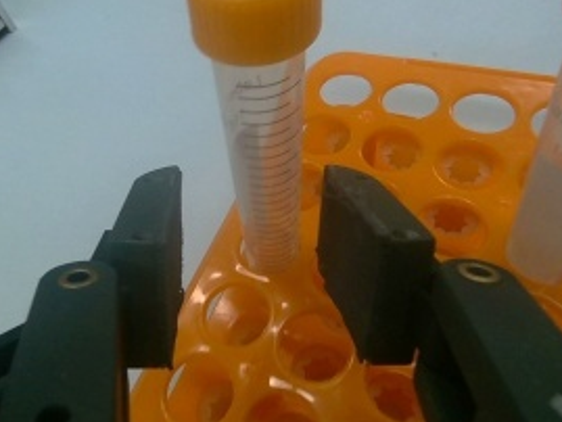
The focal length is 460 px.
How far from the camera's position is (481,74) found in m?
0.162

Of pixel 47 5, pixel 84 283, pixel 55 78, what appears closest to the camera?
pixel 84 283

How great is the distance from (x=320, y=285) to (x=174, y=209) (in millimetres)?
56

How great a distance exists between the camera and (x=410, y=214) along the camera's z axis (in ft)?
0.276

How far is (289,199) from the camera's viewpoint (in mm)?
102

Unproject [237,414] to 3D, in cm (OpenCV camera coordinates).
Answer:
(-1.1, 5.0, 11.0)

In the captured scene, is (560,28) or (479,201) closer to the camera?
(479,201)

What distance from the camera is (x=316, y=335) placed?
120mm

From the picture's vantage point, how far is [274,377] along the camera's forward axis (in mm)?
114

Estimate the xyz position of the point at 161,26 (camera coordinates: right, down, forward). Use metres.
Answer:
(-0.077, -0.119, 0.284)

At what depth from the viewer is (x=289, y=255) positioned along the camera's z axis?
129 millimetres

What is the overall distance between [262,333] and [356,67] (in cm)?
10.4

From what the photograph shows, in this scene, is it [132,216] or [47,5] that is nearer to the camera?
[132,216]

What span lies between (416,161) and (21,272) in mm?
174

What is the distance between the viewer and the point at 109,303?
0.063 metres

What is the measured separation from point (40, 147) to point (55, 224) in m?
0.057

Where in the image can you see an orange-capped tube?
(258, 115)

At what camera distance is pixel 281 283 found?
12.8cm
